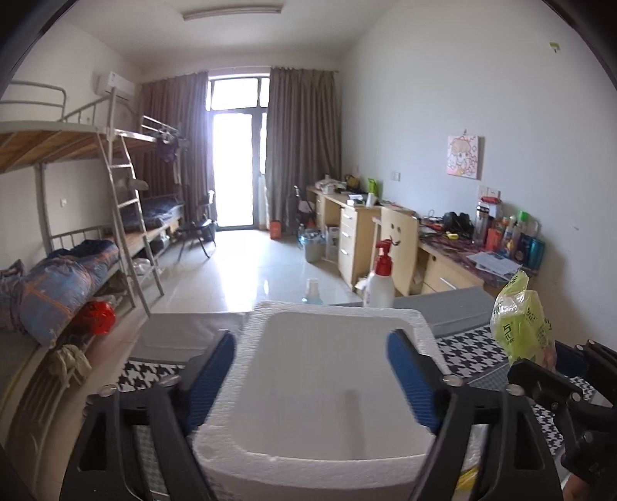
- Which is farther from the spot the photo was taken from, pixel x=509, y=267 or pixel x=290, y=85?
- Pixel x=290, y=85
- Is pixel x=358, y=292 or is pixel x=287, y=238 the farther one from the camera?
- Pixel x=287, y=238
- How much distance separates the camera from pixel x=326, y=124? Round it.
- Around 323 cm
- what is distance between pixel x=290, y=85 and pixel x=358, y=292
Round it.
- Around 323 cm
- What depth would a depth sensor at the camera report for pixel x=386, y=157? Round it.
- Around 223 cm
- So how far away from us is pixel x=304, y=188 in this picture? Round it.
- Around 356 cm
